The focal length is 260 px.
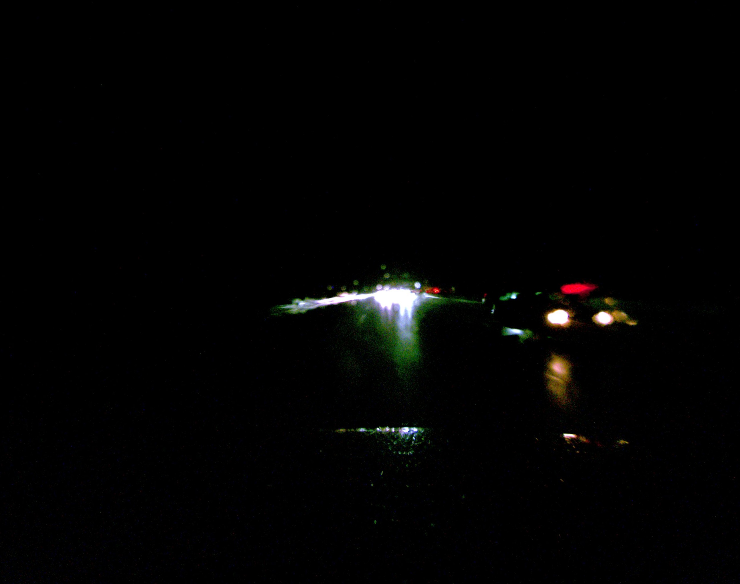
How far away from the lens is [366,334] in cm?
1029

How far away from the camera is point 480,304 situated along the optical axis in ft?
36.8

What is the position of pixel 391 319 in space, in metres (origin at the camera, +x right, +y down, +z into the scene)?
(1.22, 1.48, 15.46)

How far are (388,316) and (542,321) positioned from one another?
33.1ft

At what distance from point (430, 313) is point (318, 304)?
11010 millimetres

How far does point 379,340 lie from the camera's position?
9.01 meters

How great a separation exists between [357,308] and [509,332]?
19.3m

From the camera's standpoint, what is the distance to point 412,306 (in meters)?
27.6

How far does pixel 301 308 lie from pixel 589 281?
55531mm

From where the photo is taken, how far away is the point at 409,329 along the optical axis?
1143cm

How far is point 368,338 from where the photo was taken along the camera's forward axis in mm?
9350

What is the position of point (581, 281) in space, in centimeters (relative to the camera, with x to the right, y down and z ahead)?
(4059, -266, 5023)

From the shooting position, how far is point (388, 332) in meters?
10.9

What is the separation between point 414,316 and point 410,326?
4.42 metres

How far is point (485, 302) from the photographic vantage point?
11.1 meters

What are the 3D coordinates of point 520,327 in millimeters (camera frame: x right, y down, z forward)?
(5031, 1112, 8796)

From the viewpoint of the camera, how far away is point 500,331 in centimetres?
939
